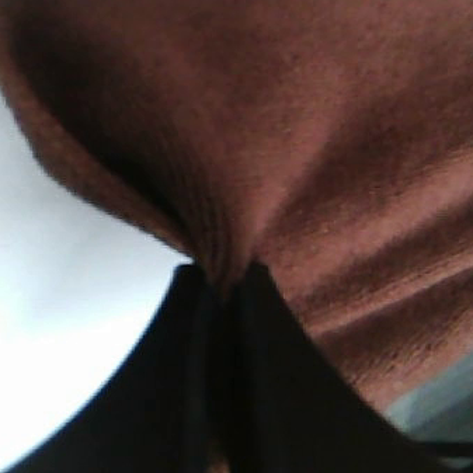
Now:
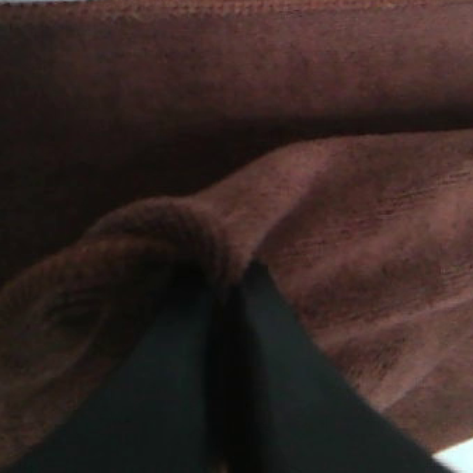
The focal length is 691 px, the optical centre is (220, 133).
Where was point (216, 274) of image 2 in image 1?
on the gripper
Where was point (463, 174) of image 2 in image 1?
moved
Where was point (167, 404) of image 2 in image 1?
on the gripper
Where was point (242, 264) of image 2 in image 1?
on the gripper
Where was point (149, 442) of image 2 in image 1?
on the gripper
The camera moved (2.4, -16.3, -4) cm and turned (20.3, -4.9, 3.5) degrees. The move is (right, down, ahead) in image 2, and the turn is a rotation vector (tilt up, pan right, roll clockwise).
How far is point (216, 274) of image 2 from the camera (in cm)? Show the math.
Same point in image 1: it moves with the camera, so can't triangulate
Depth by eye ≈ 11.1 cm
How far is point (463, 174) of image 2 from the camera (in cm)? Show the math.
Same point in image 1: it moved, so can't triangulate
Depth by eye ≈ 18.1 cm
